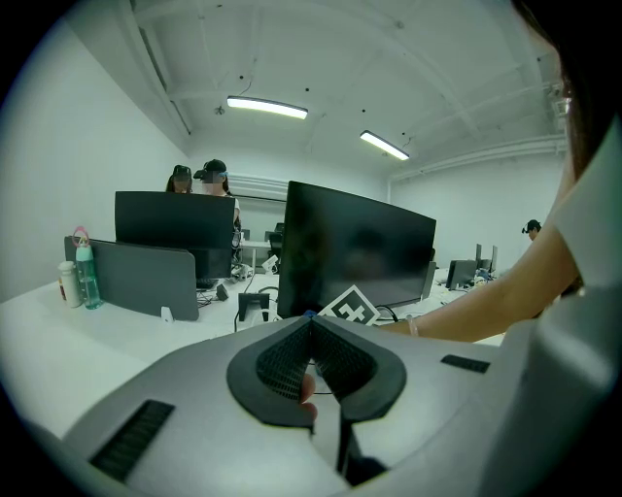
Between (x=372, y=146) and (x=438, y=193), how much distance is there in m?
1.805

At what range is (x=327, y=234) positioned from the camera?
36.3 cm

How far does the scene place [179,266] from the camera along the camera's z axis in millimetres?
366

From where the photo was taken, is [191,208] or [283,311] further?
[191,208]

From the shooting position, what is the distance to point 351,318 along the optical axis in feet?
0.625

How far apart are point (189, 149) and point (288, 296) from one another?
12.898 ft

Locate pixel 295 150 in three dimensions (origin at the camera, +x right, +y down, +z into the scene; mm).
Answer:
(-294, -2140, 2951)

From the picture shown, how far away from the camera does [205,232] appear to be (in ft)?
1.773

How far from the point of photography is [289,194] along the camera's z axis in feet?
1.063

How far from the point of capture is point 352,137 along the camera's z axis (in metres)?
2.683

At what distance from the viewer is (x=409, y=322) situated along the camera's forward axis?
0.651ft

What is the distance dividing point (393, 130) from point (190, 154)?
167.79 inches

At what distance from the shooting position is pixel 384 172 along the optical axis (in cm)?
360.7

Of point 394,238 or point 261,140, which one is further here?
point 261,140

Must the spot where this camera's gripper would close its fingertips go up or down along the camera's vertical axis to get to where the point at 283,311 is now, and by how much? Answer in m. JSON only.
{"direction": "down", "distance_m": 0.117}

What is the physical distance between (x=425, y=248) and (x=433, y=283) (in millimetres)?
891

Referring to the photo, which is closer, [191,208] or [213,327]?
[213,327]

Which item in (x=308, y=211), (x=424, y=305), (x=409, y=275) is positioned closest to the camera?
(x=308, y=211)

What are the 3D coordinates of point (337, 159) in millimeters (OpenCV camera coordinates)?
(696, -2104, 3231)

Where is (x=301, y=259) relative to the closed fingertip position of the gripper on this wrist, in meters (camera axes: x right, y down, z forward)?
(-0.026, -0.020, 0.245)

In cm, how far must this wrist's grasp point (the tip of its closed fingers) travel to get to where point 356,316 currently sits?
11.3

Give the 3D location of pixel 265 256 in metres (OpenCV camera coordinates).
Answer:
(-0.960, 0.239, 3.179)

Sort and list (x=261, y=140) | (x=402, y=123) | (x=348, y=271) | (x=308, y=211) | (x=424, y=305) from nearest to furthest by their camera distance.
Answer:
(x=308, y=211) → (x=348, y=271) → (x=424, y=305) → (x=402, y=123) → (x=261, y=140)

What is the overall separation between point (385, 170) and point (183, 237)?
461.3 cm

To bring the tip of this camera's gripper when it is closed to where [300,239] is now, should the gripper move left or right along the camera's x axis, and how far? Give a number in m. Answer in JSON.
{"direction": "left", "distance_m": 0.028}

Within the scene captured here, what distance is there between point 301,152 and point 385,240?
334.3 centimetres

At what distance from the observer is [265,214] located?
3.371 metres
